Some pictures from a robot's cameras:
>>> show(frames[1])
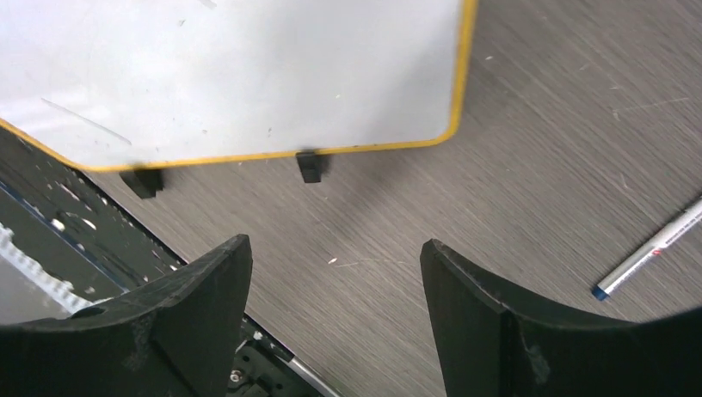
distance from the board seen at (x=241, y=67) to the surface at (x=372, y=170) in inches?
I'd say 5.1in.
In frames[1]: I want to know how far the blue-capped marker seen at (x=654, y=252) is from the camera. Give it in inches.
10.6in, roughly.
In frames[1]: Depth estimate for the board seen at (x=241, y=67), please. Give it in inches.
Approximately 7.8in.
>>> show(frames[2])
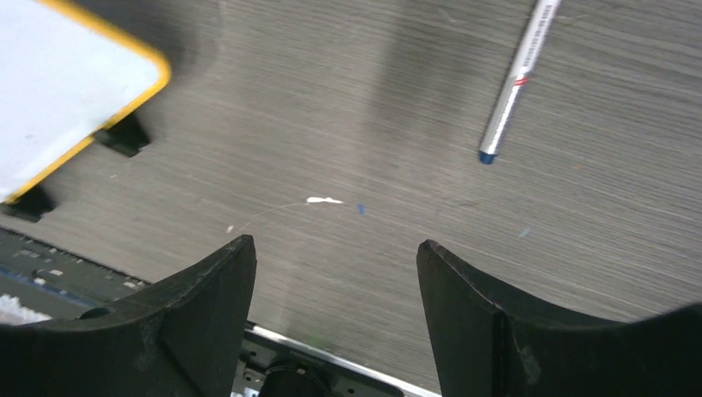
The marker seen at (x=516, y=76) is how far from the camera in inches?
The depth is 8.3in.
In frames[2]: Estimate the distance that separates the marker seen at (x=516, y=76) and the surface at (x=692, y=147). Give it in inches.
Roughly 4.3in in a straight line.
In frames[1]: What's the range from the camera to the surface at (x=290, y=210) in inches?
12.1in or so.
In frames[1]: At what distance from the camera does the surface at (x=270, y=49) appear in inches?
Depth: 7.4in.
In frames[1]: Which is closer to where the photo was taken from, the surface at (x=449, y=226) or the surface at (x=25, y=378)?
The surface at (x=25, y=378).
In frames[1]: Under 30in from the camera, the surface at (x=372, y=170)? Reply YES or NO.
YES.
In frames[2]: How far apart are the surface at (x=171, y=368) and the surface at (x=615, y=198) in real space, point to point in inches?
I get 10.3in.
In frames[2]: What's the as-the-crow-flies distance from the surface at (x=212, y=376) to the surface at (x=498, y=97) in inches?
That's roughly 8.2in.
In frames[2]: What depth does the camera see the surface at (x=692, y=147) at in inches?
Roughly 8.4in.
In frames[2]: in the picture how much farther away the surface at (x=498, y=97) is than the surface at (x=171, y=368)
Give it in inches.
Around 5.9in, I think.
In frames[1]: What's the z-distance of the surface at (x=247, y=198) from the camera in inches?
The depth is 12.2in.
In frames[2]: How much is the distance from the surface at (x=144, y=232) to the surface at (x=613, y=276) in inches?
About 14.8in apart.
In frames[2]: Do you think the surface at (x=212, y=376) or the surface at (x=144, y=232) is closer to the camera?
That would be the surface at (x=212, y=376).
